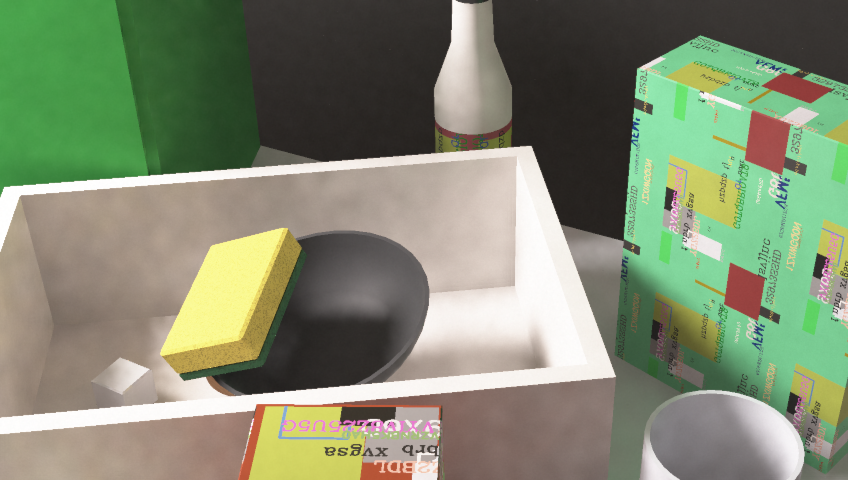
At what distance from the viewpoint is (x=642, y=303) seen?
2.622 feet

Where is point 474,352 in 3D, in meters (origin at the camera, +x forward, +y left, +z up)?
(0.847, -0.037, -0.082)

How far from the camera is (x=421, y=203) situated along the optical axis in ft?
2.825

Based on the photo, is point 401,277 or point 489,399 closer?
point 489,399

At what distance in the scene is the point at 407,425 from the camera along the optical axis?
56.4cm

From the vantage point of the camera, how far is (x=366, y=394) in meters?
0.639

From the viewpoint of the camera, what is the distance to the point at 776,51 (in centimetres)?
108.6

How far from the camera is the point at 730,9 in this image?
1087 millimetres

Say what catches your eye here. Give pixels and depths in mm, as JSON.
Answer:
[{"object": "cube", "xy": [124, 385], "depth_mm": 785}]

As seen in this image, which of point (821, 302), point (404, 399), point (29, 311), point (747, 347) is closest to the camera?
point (404, 399)

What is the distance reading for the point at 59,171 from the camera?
849mm

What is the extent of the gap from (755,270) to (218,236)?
0.383m

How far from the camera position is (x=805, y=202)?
66.5cm

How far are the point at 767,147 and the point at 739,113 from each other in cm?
2.5

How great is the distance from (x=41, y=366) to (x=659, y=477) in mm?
454

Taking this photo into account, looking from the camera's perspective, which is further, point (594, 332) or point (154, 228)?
point (154, 228)

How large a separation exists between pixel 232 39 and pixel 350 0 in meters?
0.316

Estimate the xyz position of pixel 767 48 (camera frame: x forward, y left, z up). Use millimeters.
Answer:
(1088, -320, 178)
